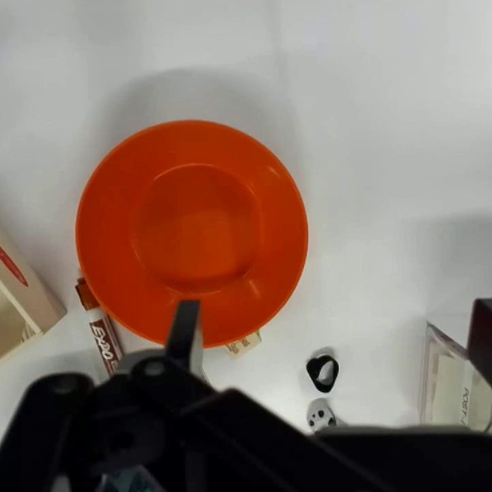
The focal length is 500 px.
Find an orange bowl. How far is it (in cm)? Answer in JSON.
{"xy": [193, 216], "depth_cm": 43.4}
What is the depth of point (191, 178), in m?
0.43
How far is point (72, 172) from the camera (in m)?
0.43
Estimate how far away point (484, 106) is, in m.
0.43
